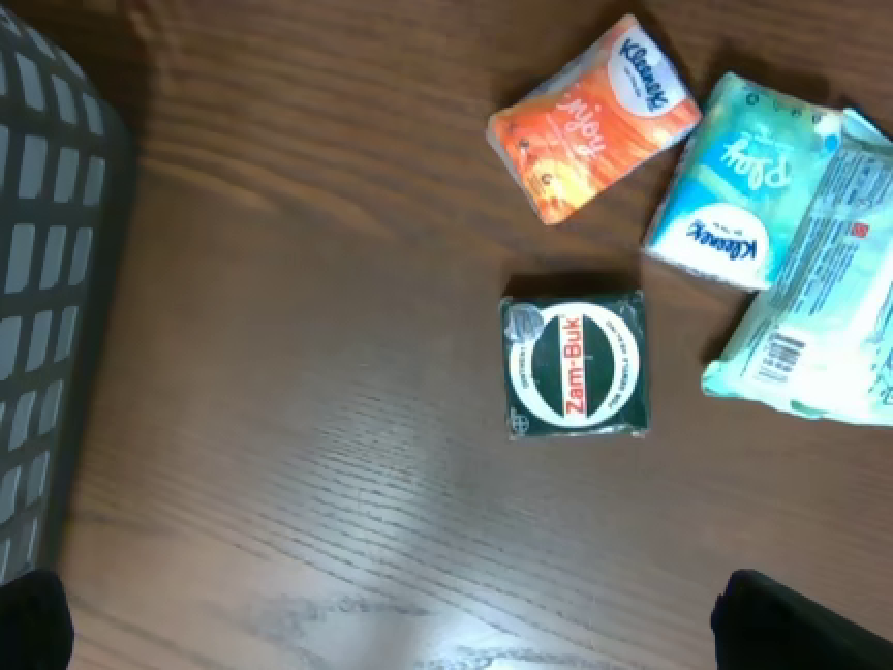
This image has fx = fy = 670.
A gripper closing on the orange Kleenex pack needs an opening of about 49 mm.
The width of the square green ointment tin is 60 mm.
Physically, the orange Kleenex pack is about 75 mm in length.
